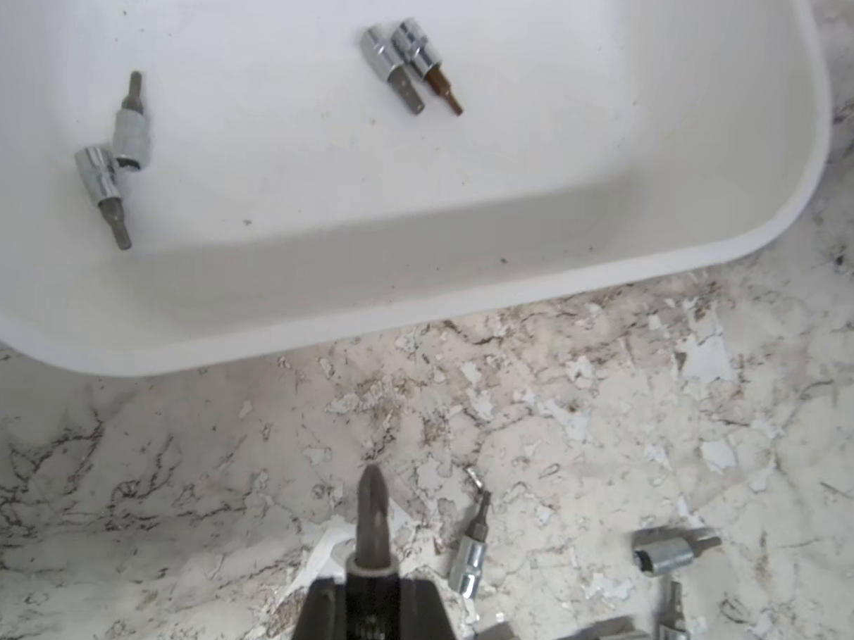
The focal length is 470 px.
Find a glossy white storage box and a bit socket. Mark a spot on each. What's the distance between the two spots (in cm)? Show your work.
Glossy white storage box: pixel (325, 215), depth ≈ 18.0 cm
Bit socket: pixel (376, 48), depth ≈ 18.3 cm
Gap across the image ≈ 6.4 cm
Depth gap = 18.3 - 18.0 = 0.3 cm
Total distance = √(gap across the image² + depth gap²) = √(6.4² + 0.3²) = 6.4 cm
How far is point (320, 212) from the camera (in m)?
0.180
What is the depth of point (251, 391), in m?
0.173
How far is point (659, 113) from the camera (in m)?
0.190
